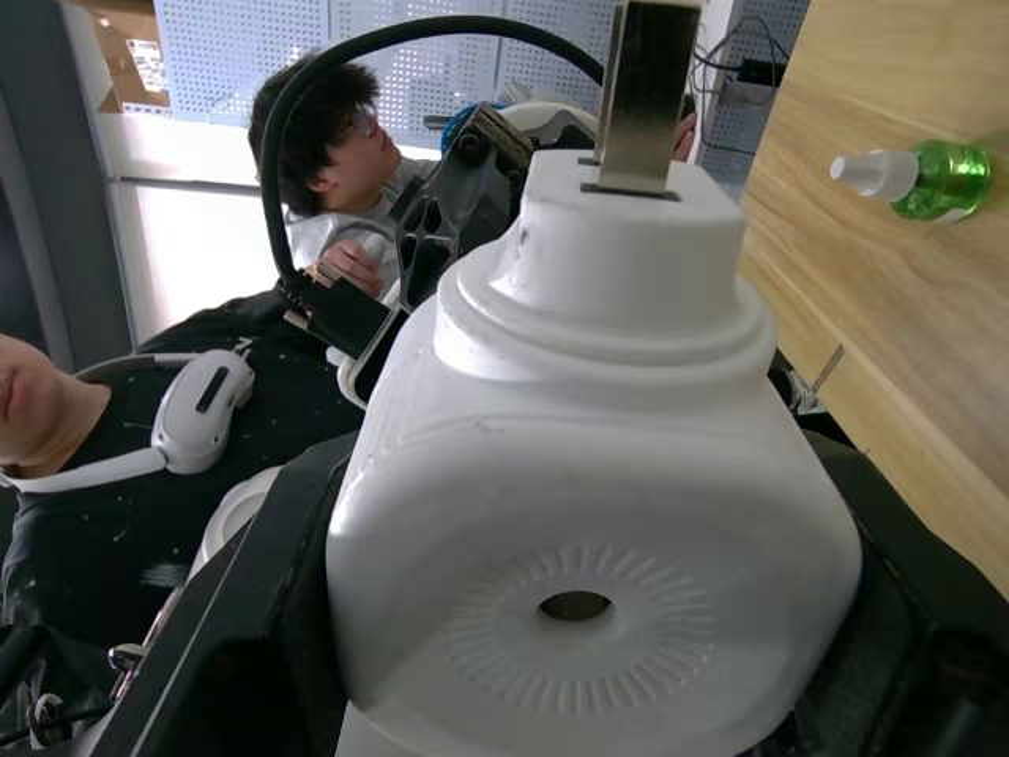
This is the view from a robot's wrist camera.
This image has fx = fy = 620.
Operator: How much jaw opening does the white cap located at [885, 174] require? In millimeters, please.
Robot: Roughly 25 mm
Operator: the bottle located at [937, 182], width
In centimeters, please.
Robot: Roughly 3.9 cm
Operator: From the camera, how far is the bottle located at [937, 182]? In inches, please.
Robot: Roughly 13.8 in
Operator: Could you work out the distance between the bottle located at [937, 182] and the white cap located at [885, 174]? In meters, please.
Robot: Roughly 0.029 m
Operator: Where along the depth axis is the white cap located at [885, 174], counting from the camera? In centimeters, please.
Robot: Roughly 35.4 cm
